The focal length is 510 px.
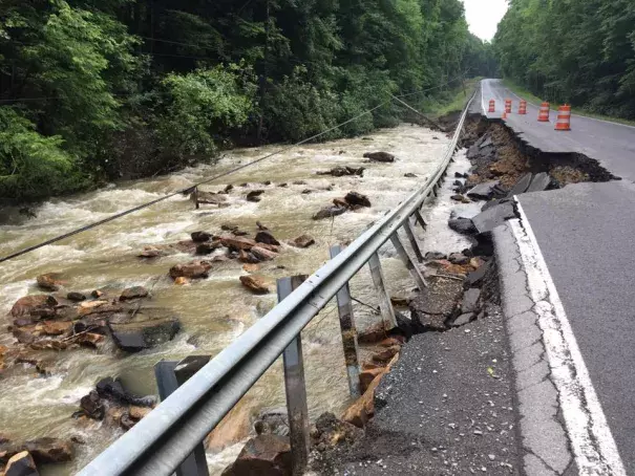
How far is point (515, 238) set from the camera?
5984 millimetres

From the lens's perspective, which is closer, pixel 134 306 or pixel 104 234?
pixel 134 306

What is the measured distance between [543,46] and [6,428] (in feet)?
164

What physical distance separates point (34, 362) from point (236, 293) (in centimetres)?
237

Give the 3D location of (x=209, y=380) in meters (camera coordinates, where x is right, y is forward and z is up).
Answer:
(-0.39, 1.83, -0.51)

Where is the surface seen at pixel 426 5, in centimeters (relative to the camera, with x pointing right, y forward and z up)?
(1221, 5706, 2599)

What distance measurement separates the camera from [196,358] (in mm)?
1969

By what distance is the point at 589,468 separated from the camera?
2246mm

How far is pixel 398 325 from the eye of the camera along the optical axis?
184 inches

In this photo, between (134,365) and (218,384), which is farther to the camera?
(134,365)

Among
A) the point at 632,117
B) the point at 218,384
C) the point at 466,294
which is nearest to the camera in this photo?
the point at 218,384

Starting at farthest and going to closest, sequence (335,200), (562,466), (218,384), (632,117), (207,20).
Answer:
1. (632,117)
2. (207,20)
3. (335,200)
4. (562,466)
5. (218,384)

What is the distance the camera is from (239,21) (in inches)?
858

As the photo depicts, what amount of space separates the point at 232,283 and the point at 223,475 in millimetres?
4110

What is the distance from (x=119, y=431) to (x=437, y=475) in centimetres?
266

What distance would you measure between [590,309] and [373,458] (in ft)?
7.78

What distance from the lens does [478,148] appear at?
20750mm

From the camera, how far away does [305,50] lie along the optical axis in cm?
2661

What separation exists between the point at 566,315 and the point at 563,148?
9.77 m

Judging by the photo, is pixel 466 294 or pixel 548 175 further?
pixel 548 175

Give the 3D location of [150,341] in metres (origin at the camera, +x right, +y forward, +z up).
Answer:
(-1.71, 5.22, -1.06)

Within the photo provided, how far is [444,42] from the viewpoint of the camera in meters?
68.2

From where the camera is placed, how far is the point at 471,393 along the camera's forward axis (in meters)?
2.93
